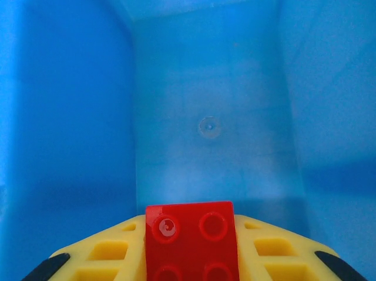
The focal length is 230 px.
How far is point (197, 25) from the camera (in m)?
0.196
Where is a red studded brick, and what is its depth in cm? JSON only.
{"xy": [189, 243], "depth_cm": 6.9}
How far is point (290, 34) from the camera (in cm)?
16.3
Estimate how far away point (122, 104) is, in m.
0.172
